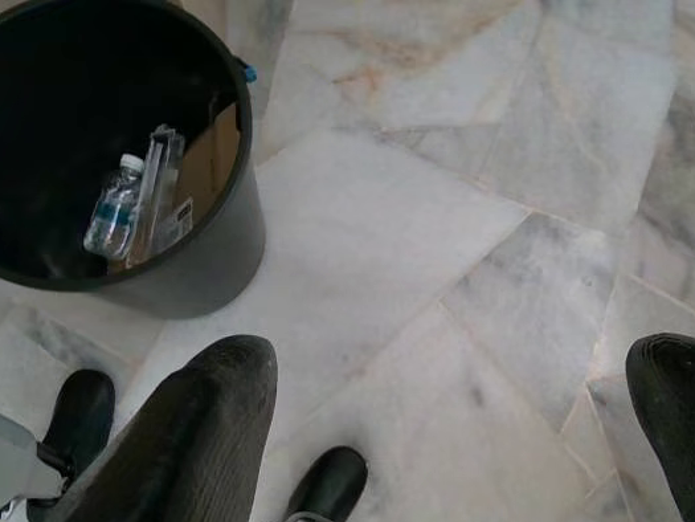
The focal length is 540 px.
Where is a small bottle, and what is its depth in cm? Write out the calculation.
Location: (110, 235)
Opposite edges: (102, 254), (138, 157)
Apparent size = √((138 - 102)² + (254 - 157)²) = 103 px
Physical size ≈ 12.9 cm
Depth = focal length × physical size / apparent size = 540 × 12.9 / 103 = 67.6 cm
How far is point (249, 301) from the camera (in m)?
0.700
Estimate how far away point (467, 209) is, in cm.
73.8
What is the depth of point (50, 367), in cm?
67.7
